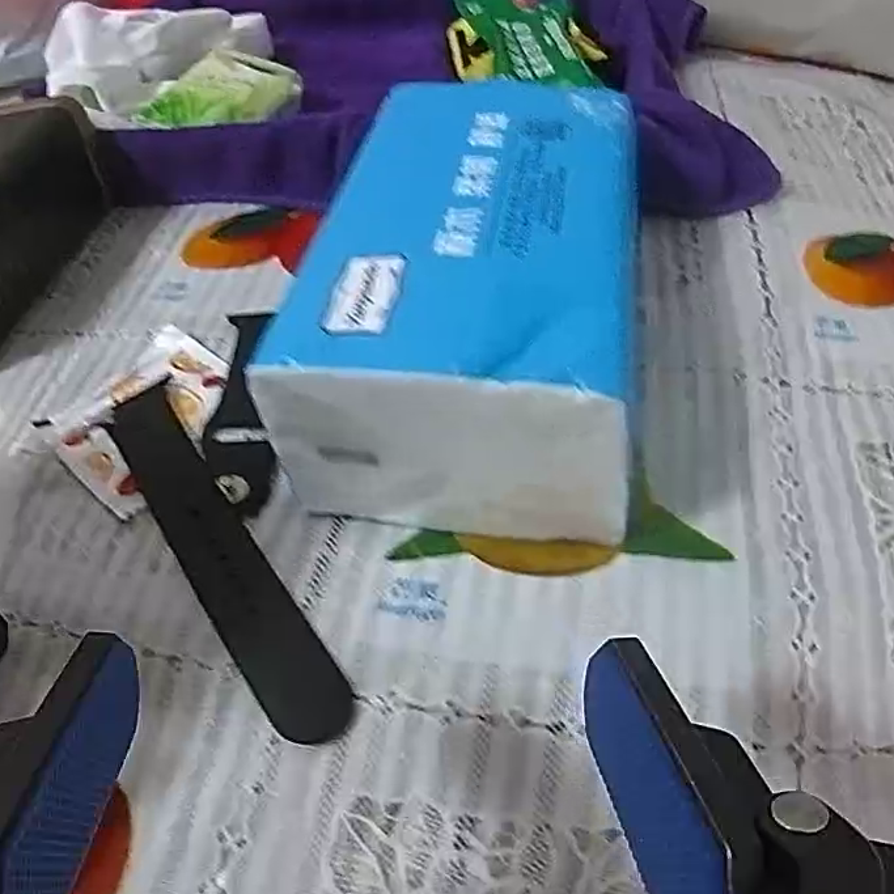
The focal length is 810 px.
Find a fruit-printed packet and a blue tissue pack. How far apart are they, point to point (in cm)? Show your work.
Fruit-printed packet: at (80, 439), depth: about 25.7 cm
Blue tissue pack: at (444, 373), depth: about 17.2 cm
Difference in the image plane: about 11.2 cm
Depth difference = 25.7 - 17.2 = 8.5 cm
Straight-line distance = sqrt(difference in the image plane^2 + depth difference^2) = sqrt(11.2^2 + 8.5^2) = 14.1 cm
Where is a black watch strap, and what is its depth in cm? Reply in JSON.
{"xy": [248, 604], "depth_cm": 20.3}
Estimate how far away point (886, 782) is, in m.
0.142
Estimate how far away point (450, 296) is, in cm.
18.5
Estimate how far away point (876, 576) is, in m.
0.176
